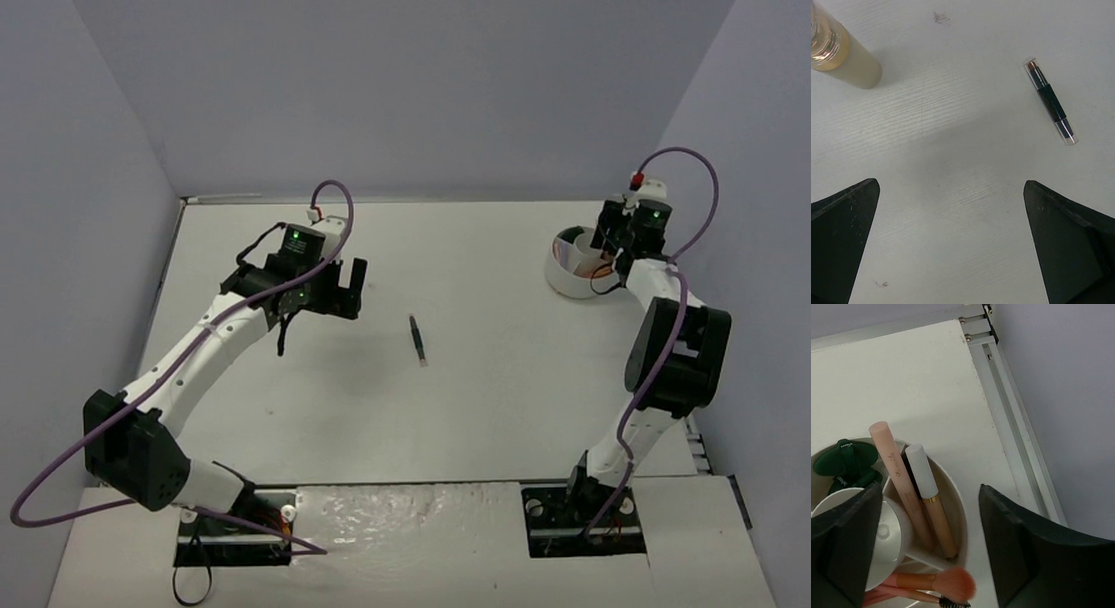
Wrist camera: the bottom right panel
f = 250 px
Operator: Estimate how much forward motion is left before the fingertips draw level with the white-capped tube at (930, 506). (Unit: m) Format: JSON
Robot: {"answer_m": 0.006}
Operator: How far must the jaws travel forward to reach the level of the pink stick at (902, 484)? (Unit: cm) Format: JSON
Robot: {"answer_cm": 1.5}
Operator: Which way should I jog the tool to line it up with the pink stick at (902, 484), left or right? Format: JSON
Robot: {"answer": "left"}
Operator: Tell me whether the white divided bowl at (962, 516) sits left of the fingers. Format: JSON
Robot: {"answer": false}
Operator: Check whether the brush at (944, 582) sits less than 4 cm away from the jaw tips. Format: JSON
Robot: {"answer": false}
